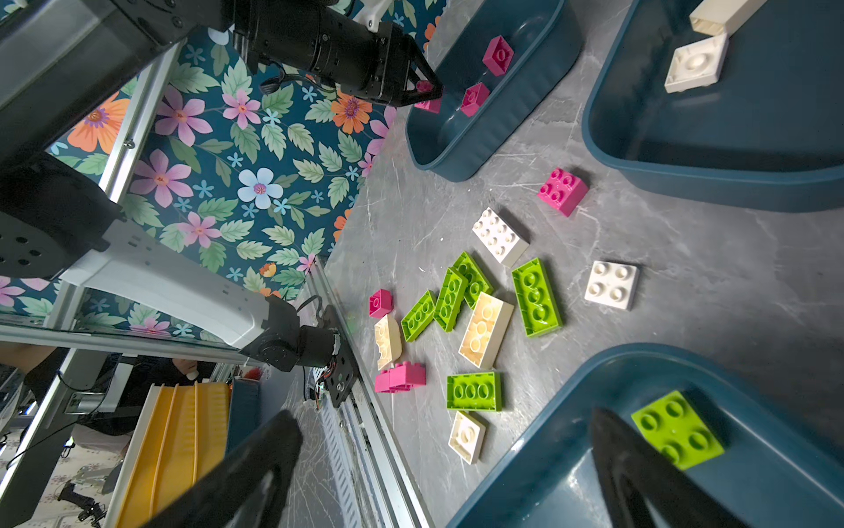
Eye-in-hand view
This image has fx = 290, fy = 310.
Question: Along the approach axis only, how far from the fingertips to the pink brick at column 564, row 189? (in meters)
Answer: The pink brick at column 564, row 189 is 0.21 m ahead.

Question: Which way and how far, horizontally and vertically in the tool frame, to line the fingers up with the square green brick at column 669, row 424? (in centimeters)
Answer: It's 13 cm to the right and 7 cm down in the gripper's frame.

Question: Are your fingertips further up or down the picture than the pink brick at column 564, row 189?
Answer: The fingertips are further down in the picture.

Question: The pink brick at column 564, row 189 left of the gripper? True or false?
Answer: False

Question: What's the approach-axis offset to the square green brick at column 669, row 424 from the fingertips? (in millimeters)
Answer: It's 48 mm.

